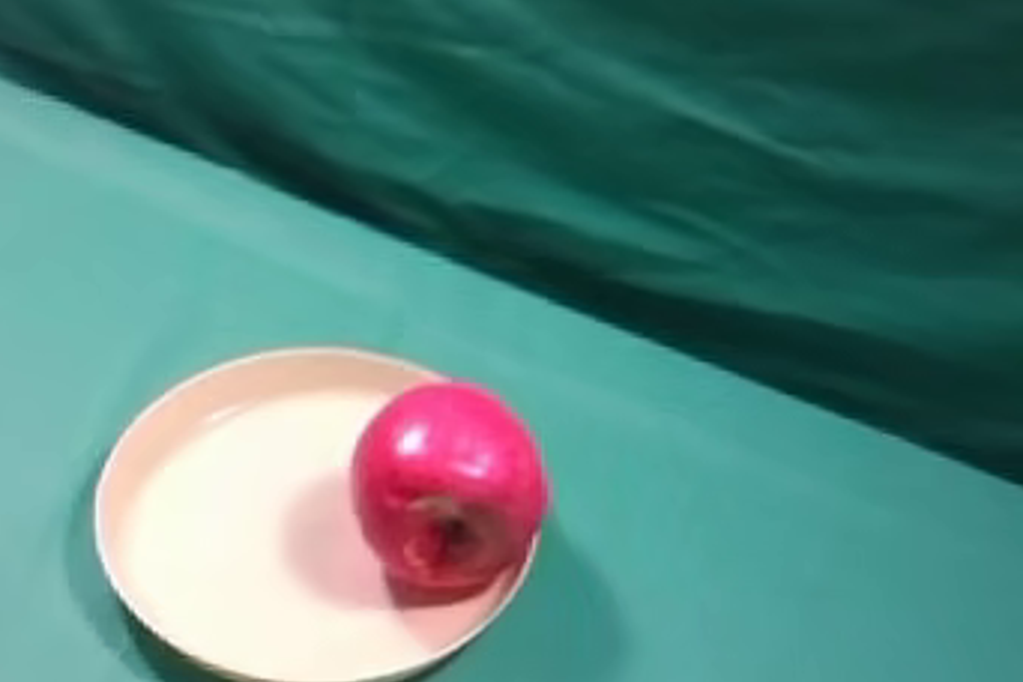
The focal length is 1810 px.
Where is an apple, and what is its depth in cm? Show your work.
Position in the image: (447, 471)
Endpoints: (401, 393), (492, 575)
Apparent size = √((492 - 401)² + (575 - 393)²) = 203 px
Real size ≈ 7.7 cm
Depth = focal length · real size / apparent size = 1810 · 7.7 / 203 = 68.7 cm
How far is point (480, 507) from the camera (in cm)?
66.5
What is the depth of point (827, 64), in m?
0.74
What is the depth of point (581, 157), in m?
0.83
